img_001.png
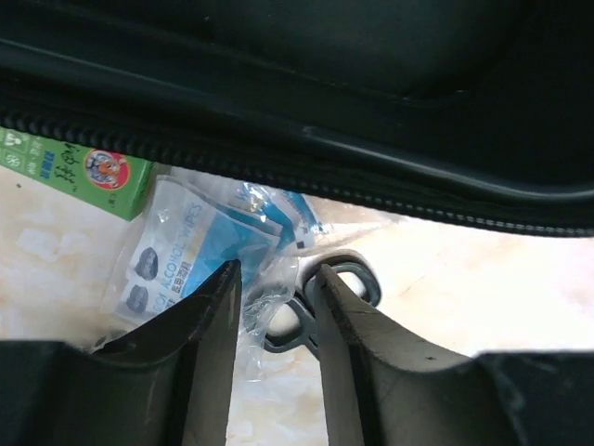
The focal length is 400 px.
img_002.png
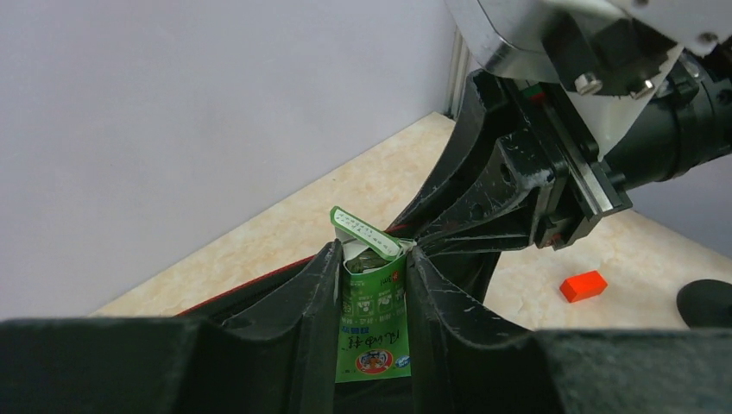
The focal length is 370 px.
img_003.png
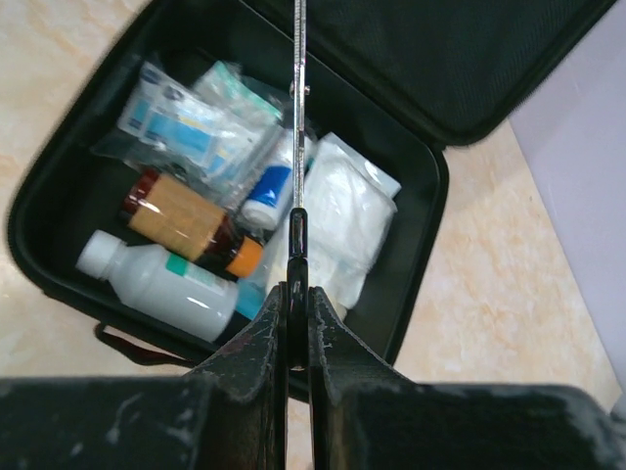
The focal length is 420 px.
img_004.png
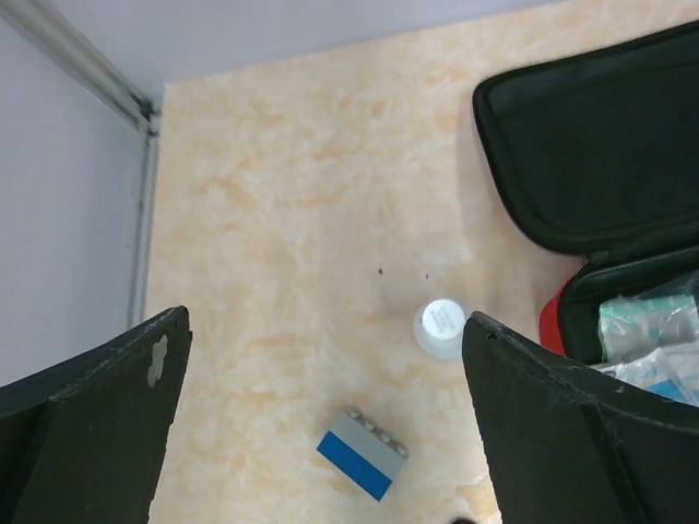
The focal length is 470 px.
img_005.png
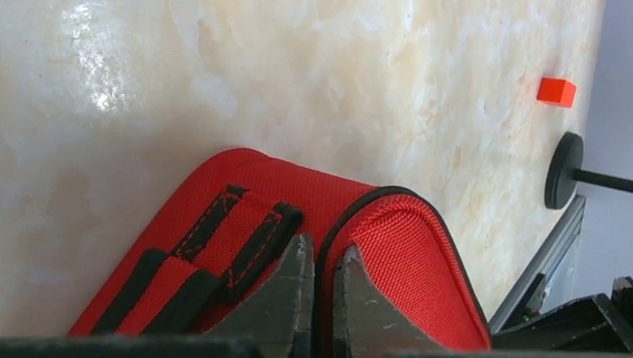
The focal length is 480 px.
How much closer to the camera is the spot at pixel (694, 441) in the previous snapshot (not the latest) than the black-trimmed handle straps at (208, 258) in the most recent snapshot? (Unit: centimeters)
10.3 centimeters
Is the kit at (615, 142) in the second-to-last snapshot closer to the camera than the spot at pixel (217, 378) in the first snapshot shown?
No
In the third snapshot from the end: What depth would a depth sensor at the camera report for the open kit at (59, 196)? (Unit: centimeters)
24.8 centimeters
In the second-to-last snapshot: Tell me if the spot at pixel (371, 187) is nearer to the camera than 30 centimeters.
No
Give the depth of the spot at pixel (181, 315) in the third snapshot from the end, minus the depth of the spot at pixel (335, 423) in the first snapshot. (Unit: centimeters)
17.9 centimeters
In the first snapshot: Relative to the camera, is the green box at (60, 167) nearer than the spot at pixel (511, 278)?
Yes
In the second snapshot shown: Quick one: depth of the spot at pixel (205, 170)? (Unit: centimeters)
52.1 centimeters
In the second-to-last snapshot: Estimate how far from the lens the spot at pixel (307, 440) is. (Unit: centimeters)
41.9 centimeters
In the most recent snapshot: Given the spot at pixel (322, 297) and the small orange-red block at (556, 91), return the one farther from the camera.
The small orange-red block at (556, 91)
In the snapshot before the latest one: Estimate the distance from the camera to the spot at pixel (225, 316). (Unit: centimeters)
46.9 centimeters
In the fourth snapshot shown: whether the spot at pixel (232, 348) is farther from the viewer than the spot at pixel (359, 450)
Yes
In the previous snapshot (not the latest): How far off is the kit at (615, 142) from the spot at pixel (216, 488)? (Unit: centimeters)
44.4 centimeters
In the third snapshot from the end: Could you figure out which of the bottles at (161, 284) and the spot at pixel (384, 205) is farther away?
The spot at pixel (384, 205)
